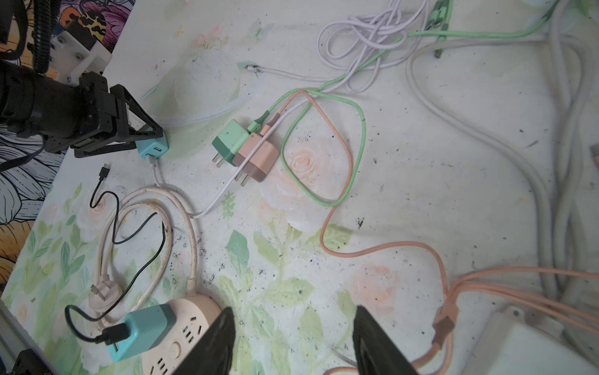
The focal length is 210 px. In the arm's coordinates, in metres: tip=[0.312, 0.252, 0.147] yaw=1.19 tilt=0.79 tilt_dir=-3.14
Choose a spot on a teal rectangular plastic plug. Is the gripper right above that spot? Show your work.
Teal rectangular plastic plug: pixel (150, 322)
Spot straight below the gripper: (337, 282)
Gap right in the image ≈ -0.183 m
Gap up in the image ≈ -0.036 m
Image right, in the arm's axes = (cos(yaw), sin(yaw)) = (cos(1.19), sin(1.19)) = (0.372, 0.928)
Image up, in the arm's axes = (-sin(yaw), cos(yaw)) = (-0.928, 0.372)
Move = gap right × image right + gap up × image up = -0.183 × (0.372, 0.928) + (-0.036) × (-0.928, 0.372) = (-0.035, -0.183) m
Target = tip + move = (0.312, 0.252) + (-0.035, -0.183) = (0.277, 0.069) m
Length of the move = √((-0.035)² + (-0.183)²) = 0.186 m
Lined up (within 0.02 m)? 0.186 ≥ 0.02, so no
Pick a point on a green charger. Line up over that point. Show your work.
Green charger: pixel (234, 136)
Spot straight below the gripper: (337, 282)
Gap right in the image ≈ -0.121 m
Gap up in the image ≈ 0.167 m
Image right, in the arm's axes = (cos(yaw), sin(yaw)) = (cos(1.19), sin(1.19)) = (0.372, 0.928)
Image up, in the arm's axes = (-sin(yaw), cos(yaw)) = (-0.928, 0.372)
Move = gap right × image right + gap up × image up = -0.121 × (0.372, 0.928) + 0.167 × (-0.928, 0.372) = (-0.200, -0.050) m
Target = tip + move = (0.312, 0.252) + (-0.200, -0.050) = (0.112, 0.202) m
Length of the move = √((-0.200)² + (-0.050)²) = 0.206 m
Lined up to begin with (within 0.02 m)? 0.206 ≥ 0.02, so no
